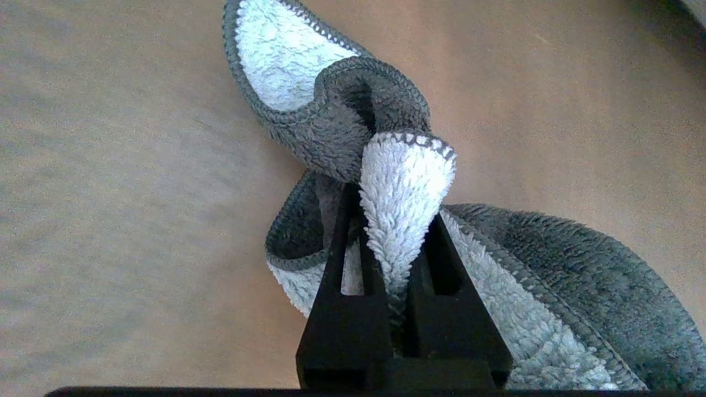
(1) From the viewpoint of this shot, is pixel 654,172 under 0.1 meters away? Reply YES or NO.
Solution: NO
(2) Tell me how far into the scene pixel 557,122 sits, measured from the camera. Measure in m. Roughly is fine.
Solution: 0.19
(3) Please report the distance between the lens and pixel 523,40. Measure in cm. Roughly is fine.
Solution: 19
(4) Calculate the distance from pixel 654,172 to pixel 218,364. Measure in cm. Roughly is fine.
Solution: 25
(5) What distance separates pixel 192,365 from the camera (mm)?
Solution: 143
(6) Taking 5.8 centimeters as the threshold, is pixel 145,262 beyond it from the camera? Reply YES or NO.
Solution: YES
